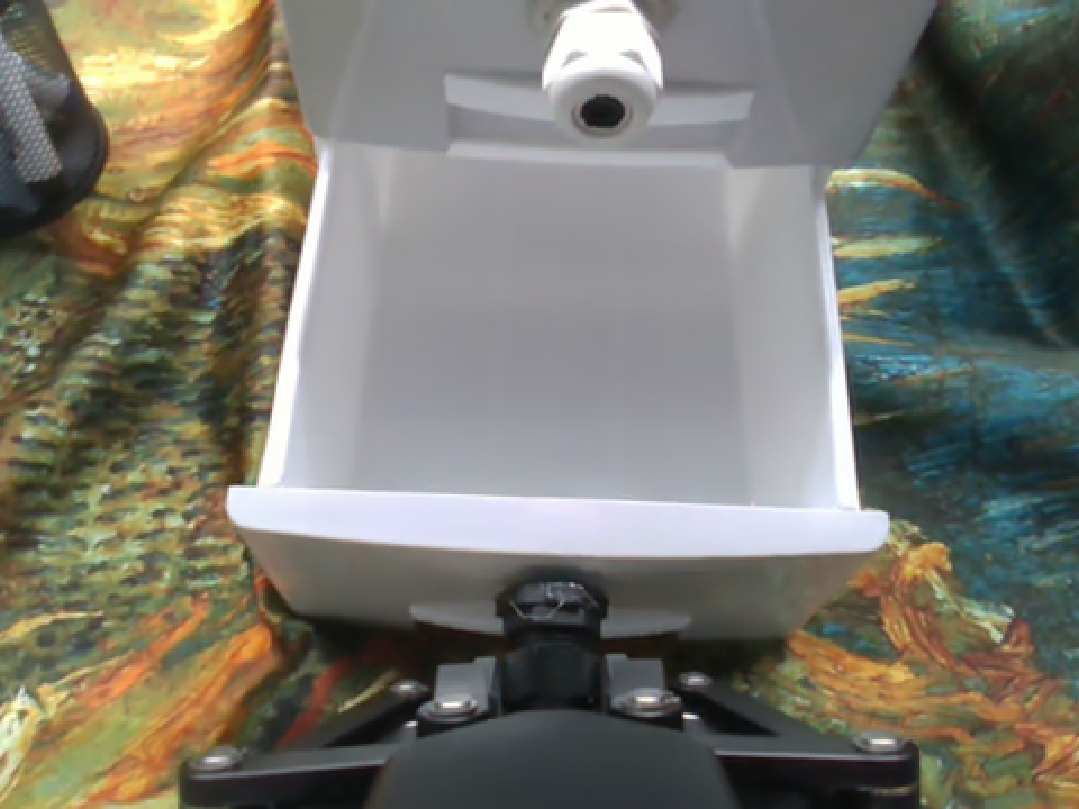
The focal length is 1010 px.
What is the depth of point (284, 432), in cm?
23.8
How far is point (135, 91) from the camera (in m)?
0.405
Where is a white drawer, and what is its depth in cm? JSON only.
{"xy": [560, 338], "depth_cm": 37.3}
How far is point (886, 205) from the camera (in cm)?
42.8
